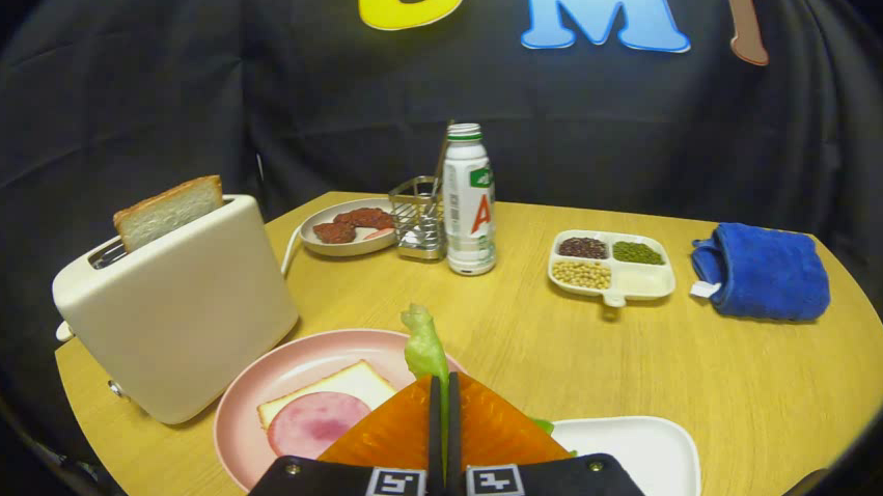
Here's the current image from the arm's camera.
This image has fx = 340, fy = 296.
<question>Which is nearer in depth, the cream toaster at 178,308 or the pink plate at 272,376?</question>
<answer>The cream toaster</answer>
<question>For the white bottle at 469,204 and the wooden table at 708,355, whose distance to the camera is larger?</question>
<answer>The white bottle</answer>
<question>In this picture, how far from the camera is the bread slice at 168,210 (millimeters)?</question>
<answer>201 millimeters</answer>
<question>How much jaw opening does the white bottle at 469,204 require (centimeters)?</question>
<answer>6.0 centimeters</answer>
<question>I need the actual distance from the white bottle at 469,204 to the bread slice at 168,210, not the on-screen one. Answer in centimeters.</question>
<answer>31.2 centimeters</answer>
